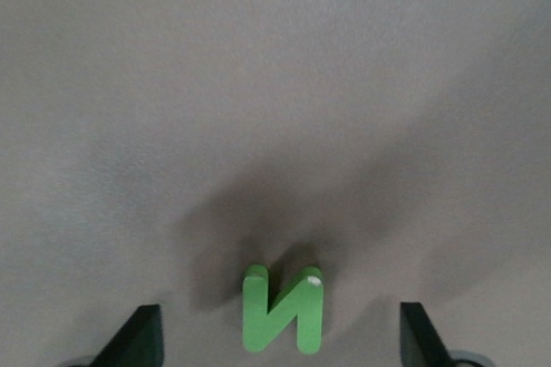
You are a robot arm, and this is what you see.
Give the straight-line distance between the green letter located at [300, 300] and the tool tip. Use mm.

13 millimetres

